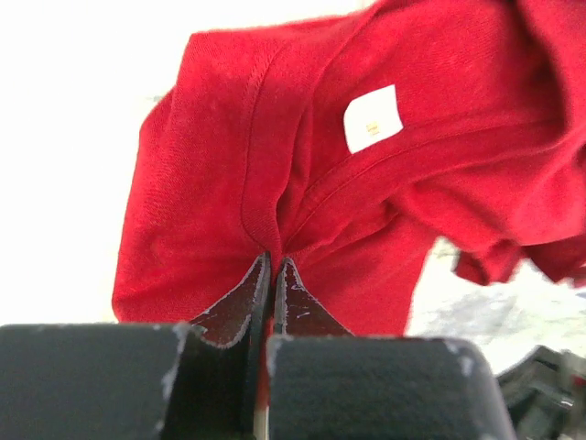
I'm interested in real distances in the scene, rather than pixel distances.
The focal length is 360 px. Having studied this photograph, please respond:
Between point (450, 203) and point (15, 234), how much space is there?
0.196 m

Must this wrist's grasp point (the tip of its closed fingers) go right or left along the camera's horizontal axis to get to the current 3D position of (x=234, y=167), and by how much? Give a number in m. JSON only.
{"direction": "left", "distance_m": 0.019}

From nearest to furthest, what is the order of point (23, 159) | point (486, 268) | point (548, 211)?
point (23, 159), point (548, 211), point (486, 268)

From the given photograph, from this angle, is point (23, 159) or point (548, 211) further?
point (548, 211)

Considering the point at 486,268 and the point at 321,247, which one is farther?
the point at 486,268

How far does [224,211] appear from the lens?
163mm

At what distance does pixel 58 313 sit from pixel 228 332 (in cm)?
13.3

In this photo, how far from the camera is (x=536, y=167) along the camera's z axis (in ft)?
0.518

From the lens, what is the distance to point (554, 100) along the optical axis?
5.96 inches

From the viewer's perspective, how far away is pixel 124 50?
0.147 meters

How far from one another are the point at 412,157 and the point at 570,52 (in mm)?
71

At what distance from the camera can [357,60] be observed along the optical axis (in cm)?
15.3

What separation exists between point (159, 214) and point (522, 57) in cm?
17.0

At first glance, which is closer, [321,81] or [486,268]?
[321,81]

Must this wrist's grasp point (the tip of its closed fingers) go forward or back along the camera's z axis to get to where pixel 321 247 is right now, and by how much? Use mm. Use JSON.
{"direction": "forward", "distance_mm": 38}

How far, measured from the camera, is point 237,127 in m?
0.154

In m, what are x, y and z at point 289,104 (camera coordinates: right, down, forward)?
(-0.001, -0.050, 0.151)

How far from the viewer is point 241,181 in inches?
6.34

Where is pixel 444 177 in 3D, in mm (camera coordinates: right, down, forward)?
(71, -21, 167)

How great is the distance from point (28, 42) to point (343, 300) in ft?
0.607

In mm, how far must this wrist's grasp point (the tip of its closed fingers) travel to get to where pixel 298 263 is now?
38

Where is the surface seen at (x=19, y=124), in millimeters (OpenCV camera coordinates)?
(-108, -39, 140)

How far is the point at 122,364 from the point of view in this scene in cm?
3.1

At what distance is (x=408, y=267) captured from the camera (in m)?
0.208

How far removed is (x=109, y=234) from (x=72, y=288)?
1.19 inches

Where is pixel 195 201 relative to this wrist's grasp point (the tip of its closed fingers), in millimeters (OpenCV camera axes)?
(-37, -27, 10)

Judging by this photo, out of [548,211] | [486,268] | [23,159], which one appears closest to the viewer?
[23,159]
